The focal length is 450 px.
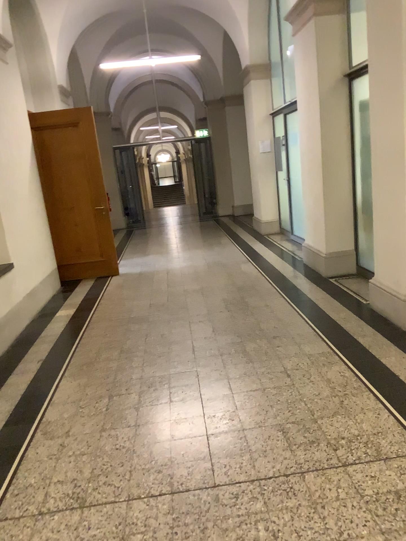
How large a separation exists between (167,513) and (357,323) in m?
2.40

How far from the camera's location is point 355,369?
297cm

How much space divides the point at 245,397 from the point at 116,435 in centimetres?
80

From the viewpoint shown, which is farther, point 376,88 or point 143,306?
point 143,306

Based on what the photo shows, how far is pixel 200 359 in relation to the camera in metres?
3.41

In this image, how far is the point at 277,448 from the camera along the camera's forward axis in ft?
7.46

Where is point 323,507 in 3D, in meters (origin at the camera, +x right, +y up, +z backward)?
(0.50, -0.99, -1.87)

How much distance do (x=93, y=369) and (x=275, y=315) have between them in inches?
68.1

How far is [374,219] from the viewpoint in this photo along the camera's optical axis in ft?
12.5

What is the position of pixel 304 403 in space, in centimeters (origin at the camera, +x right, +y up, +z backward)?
(59, -79, -264)

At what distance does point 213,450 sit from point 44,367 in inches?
71.4

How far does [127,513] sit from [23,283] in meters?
3.26

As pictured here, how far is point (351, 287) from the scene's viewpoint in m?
4.59

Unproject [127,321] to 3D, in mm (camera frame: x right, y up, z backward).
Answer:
(-762, -518, -4453)

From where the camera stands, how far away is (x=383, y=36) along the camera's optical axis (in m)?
3.31

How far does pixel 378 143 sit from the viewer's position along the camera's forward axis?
3.59m

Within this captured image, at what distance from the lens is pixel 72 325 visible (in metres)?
4.47

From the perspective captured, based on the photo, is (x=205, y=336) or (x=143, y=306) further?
(x=143, y=306)

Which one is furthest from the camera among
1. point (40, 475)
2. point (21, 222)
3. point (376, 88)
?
point (21, 222)

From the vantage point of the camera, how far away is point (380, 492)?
1.92 meters

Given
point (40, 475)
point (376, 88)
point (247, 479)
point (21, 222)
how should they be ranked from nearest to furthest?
point (247, 479), point (40, 475), point (376, 88), point (21, 222)

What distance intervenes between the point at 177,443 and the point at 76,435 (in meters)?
0.62

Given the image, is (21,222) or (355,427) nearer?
(355,427)
